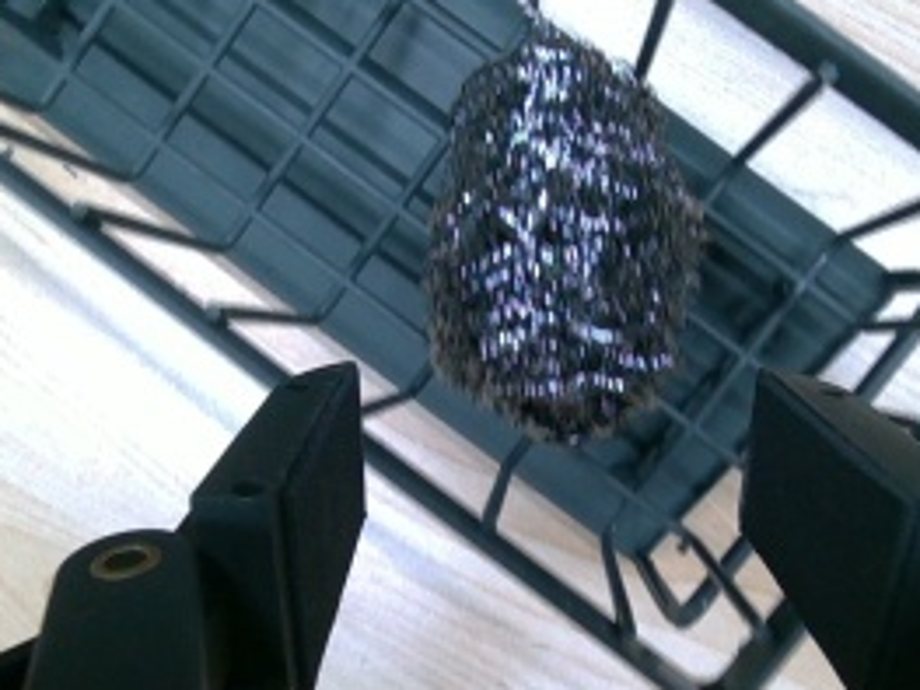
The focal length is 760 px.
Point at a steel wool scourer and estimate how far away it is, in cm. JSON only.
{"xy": [564, 239], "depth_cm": 12.6}
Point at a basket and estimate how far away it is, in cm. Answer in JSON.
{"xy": [187, 117], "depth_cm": 19.7}
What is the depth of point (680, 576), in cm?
21.5
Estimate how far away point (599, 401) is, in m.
0.129
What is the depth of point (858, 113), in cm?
20.5
